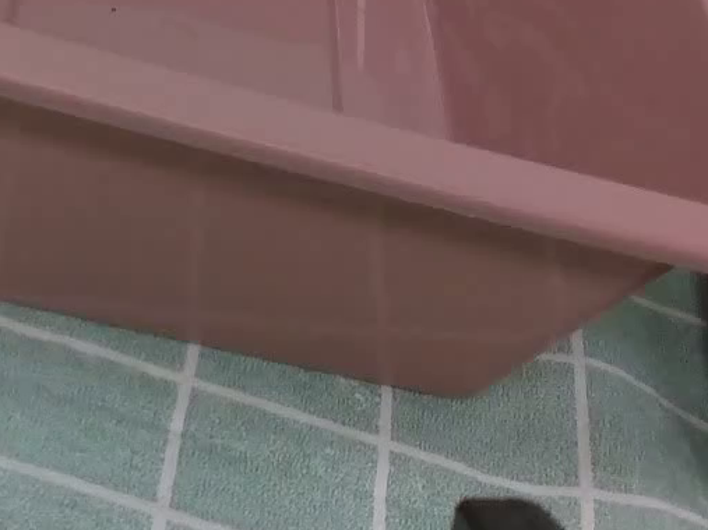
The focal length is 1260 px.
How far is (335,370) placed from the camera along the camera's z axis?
295mm

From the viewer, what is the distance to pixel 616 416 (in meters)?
0.329

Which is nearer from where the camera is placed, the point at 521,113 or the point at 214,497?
the point at 214,497

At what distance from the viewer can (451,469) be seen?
0.295 meters

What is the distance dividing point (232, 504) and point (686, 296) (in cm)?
16.9

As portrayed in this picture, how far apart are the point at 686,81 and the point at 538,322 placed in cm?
7.0

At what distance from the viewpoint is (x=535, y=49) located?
36.5 centimetres

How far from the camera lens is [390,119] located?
15.10 inches

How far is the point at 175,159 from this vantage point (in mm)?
225

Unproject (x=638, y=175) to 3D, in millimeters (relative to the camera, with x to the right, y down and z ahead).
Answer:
(64, -21, 304)

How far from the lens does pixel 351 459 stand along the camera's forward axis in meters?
0.284

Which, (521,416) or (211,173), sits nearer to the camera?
(211,173)

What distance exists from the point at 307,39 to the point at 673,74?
0.128 metres

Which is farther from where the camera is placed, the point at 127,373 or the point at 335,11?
the point at 335,11

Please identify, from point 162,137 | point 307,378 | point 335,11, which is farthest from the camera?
point 335,11

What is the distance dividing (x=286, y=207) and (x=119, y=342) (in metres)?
0.065

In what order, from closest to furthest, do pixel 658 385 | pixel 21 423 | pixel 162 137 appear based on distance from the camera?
pixel 162 137
pixel 21 423
pixel 658 385

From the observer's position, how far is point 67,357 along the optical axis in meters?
0.271

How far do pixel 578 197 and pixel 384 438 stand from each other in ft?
0.289

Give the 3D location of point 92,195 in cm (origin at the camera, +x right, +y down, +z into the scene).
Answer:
(-4.9, -1.3, 23.6)

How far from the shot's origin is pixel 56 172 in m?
0.229

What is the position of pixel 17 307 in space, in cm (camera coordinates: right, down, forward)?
(-7.5, 1.0, 27.5)

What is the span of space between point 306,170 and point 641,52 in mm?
138
